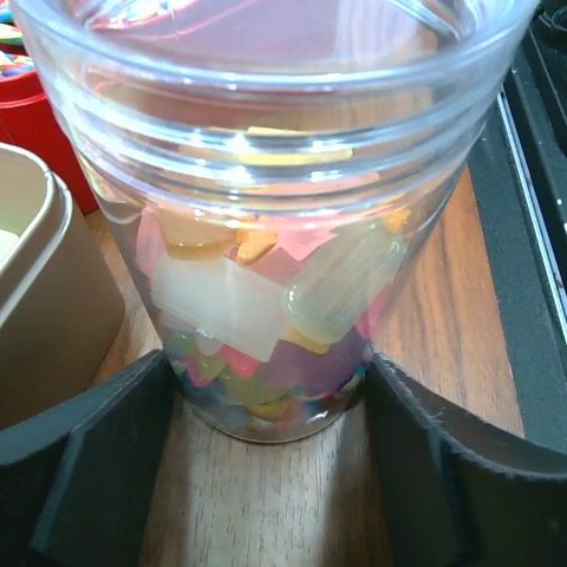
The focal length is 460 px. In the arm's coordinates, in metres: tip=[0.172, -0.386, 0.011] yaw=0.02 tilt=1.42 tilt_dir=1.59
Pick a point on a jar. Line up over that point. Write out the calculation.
Jar: pixel (265, 236)
Going straight down, the gripper lands at: (270, 371)
Gap right in the image ≈ 0.003 m
Gap up in the image ≈ -0.022 m, ignoring height (the point only appears above the landing spot because of the viewpoint)
Image right, in the arm's axes = (cos(yaw), sin(yaw)) = (cos(0.02), sin(0.02)) = (1.000, 0.020)
Image up, in the arm's axes = (-sin(yaw), cos(yaw)) = (-0.020, 1.000)
Move = gap right * image right + gap up * image up = 0.003 * (1.000, 0.020) + (-0.022) * (-0.020, 1.000) = (0.003, -0.022) m
Goal = tip + move = (0.172, -0.386) + (0.003, -0.022) = (0.175, -0.408) m
Length of the move = sqrt(0.003^2 + (-0.022)^2) = 0.022 m
Already lined up (within 0.02 m)? 0.022 >= 0.02, so no
